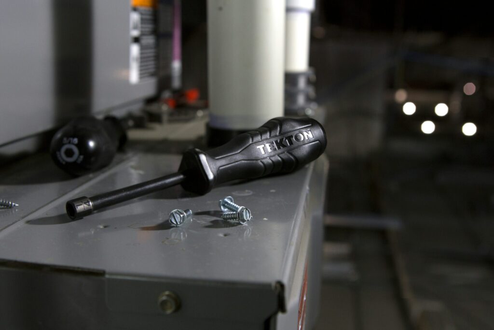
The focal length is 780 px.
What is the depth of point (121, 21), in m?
0.808
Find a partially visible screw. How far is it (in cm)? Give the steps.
Position in the image: (239, 215)
Endpoints: (221, 217), (251, 214)
Span in pixels = sqrt((251 - 221)^2 + (217 - 214)^2) = 30 px
Real span ≈ 1.9 cm
Depth = focal length * real span / span in pixels = 780 * 1.9 / 30 = 49.4 cm
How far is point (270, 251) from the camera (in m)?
0.454
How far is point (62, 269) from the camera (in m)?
0.433
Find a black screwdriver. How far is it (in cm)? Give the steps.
Position in the image: (226, 162)
Endpoints: (67, 211), (324, 132)
Span in pixels = sqrt((324 - 67)^2 + (211 - 132)^2) = 269 px
Real span ≈ 19.3 cm
Depth = focal length * real span / span in pixels = 780 * 19.3 / 269 = 56.0 cm
